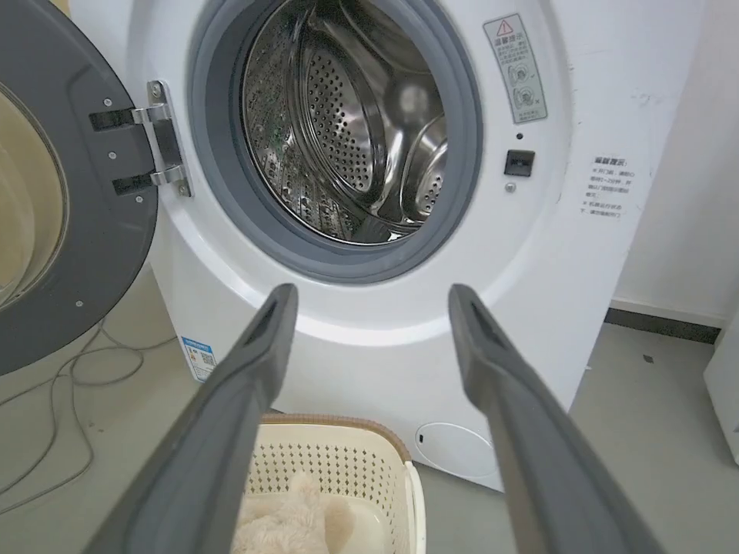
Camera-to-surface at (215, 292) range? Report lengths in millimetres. 552
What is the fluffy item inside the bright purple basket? The basket is cream rather than purple, and the item in it is something pale and fluffy.
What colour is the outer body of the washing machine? The body of the washing machine is white.
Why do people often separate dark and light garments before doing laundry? Dye from dark garments can run and stain the lighter ones.
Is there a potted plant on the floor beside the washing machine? No, there isn't one.
